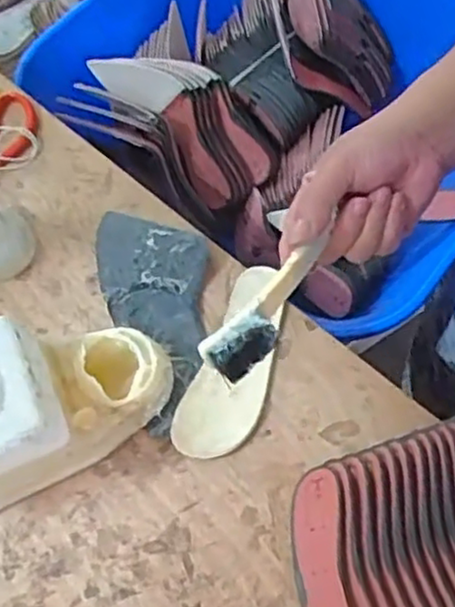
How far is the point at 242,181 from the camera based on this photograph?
919mm

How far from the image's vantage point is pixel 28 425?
0.53 m

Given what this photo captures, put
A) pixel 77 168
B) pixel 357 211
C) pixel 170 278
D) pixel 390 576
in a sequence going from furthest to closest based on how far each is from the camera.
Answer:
pixel 77 168
pixel 170 278
pixel 390 576
pixel 357 211

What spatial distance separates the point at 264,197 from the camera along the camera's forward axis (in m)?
0.93

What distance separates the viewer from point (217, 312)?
2.231 ft

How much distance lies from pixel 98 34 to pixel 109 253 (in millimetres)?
432

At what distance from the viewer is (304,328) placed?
0.66 m

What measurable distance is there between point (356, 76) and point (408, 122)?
1.957 feet

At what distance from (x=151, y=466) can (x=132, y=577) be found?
0.290 feet

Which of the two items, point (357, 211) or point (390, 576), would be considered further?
point (390, 576)

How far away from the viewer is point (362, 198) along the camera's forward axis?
1.460 ft

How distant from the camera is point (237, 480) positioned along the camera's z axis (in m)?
0.61

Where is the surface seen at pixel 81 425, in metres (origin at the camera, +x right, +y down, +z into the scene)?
(-0.118, 0.099, 0.595)

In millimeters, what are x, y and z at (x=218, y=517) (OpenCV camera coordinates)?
(-6, 179, 604)

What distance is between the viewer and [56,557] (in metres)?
0.61

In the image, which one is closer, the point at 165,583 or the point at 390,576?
the point at 390,576

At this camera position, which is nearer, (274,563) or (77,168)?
(274,563)

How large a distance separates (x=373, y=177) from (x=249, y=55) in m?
0.62

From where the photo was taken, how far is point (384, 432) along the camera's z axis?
61.5cm

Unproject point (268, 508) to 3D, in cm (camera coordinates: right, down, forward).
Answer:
(3.6, 17.2, 60.0)

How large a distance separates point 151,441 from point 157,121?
465 mm

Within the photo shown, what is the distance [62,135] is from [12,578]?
442 millimetres

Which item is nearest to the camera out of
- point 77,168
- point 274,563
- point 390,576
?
point 390,576
